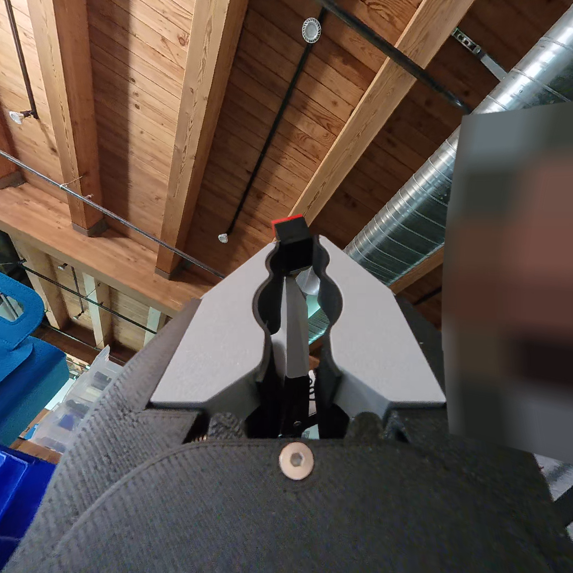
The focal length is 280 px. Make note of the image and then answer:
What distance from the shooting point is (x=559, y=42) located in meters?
0.983

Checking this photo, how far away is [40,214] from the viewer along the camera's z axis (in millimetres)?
3902

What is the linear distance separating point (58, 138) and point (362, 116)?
120.78 inches

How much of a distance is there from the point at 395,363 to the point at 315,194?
8.231ft

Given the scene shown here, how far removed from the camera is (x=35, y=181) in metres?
3.971

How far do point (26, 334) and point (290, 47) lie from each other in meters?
2.381

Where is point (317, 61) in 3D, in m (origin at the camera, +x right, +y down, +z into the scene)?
(0.240, -1.668, 1.960)

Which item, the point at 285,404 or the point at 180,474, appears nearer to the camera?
the point at 180,474

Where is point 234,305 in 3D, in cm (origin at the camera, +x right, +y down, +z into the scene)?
(-1.7, 0.6, 9.3)

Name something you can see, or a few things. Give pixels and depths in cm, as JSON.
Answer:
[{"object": "metal duct", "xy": [433, 180], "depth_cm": 145.7}, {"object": "small black brick", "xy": [292, 245], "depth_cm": 13.3}, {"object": "blue felt bag", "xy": [0, 336], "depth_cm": 52.5}]

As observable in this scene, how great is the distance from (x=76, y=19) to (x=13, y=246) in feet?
14.657

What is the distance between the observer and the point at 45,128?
3.221 meters

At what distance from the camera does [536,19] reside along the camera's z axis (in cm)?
153.0

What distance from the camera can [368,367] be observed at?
0.236 feet

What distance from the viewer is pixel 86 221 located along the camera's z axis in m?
3.809

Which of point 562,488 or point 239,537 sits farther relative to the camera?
point 562,488

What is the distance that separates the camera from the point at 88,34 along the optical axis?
233.3 centimetres

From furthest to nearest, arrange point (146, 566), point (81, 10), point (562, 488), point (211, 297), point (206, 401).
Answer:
1. point (81, 10)
2. point (562, 488)
3. point (211, 297)
4. point (206, 401)
5. point (146, 566)
